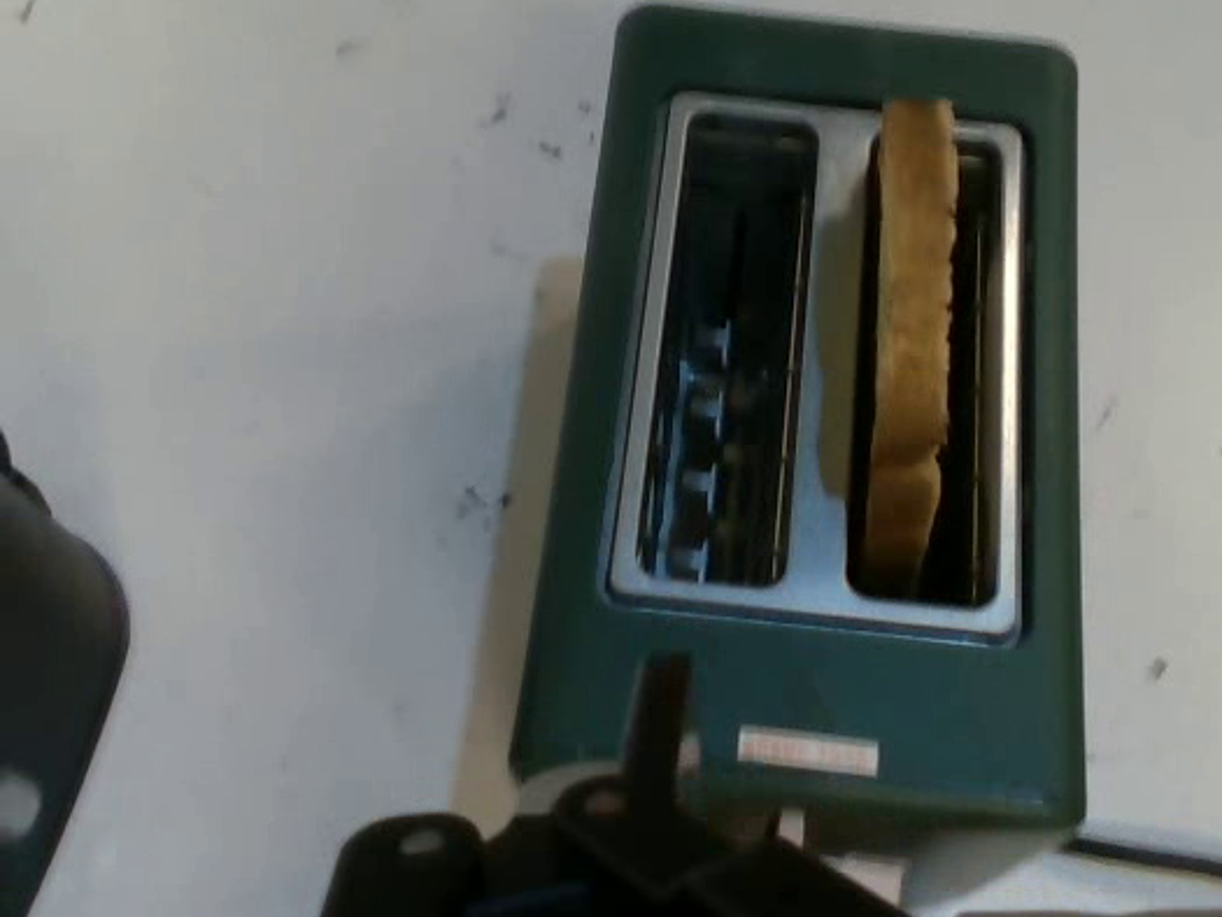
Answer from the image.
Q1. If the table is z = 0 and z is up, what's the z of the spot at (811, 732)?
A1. 0.159 m

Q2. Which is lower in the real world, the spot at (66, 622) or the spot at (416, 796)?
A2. the spot at (416, 796)

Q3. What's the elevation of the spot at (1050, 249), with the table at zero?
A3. 0.158 m

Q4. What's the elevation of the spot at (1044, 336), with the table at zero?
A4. 0.159 m

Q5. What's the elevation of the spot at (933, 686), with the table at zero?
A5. 0.159 m

